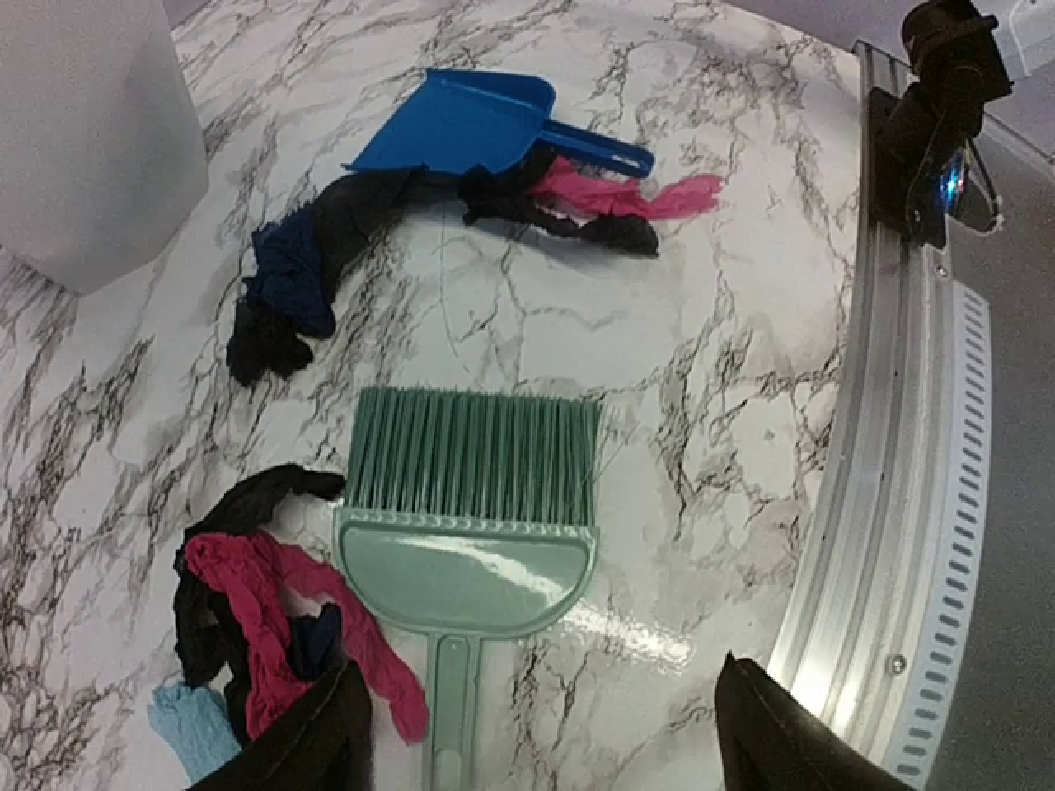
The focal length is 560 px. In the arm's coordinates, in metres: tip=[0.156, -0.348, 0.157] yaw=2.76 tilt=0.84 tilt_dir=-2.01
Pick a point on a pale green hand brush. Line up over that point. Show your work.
Pale green hand brush: pixel (467, 534)
Going straight down, the gripper lands at: (524, 659)
Error right in the picture ≈ -0.026 m
Error up in the picture ≈ 0.056 m
Picture right, in the arm's axes = (cos(yaw), sin(yaw)) = (cos(2.76), sin(2.76)) = (-0.928, 0.372)
Picture up, in the arm's axes = (-sin(yaw), cos(yaw)) = (-0.372, -0.928)
Move = error right × picture right + error up × picture up = -0.026 × (-0.928, 0.372) + 0.056 × (-0.372, -0.928) = (0.003, -0.062) m
Goal = tip + move = (0.156, -0.348) + (0.003, -0.062) = (0.159, -0.410) m
Length of the move = √(0.003² + (-0.062)²) = 0.062 m
Lined up before the move (within 0.02 m)? 0.062 ≥ 0.02, so no
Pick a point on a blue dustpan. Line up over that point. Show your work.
Blue dustpan: pixel (467, 119)
Going straight down, the gripper lands at: (524, 659)
Error right in the picture ≈ -0.041 m
Error up in the picture ≈ 0.333 m
Picture right, in the arm's axes = (cos(yaw), sin(yaw)) = (cos(2.76), sin(2.76)) = (-0.928, 0.372)
Picture up, in the arm's axes = (-sin(yaw), cos(yaw)) = (-0.372, -0.928)
Move = error right × picture right + error up × picture up = -0.041 × (-0.928, 0.372) + 0.333 × (-0.372, -0.928) = (-0.086, -0.324) m
Goal = tip + move = (0.156, -0.348) + (-0.086, -0.324) = (0.070, -0.672) m
Length of the move = √((-0.086)² + (-0.324)²) = 0.335 m
Lined up before the move (within 0.02 m)? 0.335 ≥ 0.02, so no
